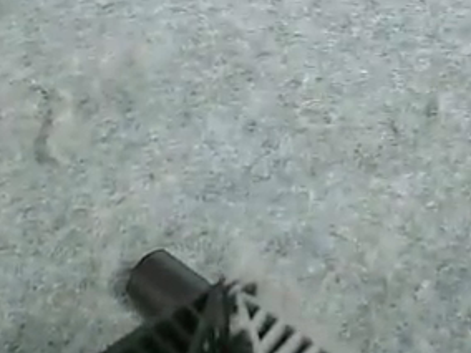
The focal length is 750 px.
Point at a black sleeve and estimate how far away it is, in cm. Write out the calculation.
Location: (165, 280)
Opposite edges: (138, 311), (184, 265)
Span in pixels = √((184 - 138)² + (311 - 265)²) = 65 px
Actual span ≈ 1.9 cm
Distance = focal length · actual span / span in pixels = 750 · 1.9 / 65 = 21.9 cm
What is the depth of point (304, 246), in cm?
23.8
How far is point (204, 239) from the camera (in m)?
0.242
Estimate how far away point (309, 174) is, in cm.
25.9
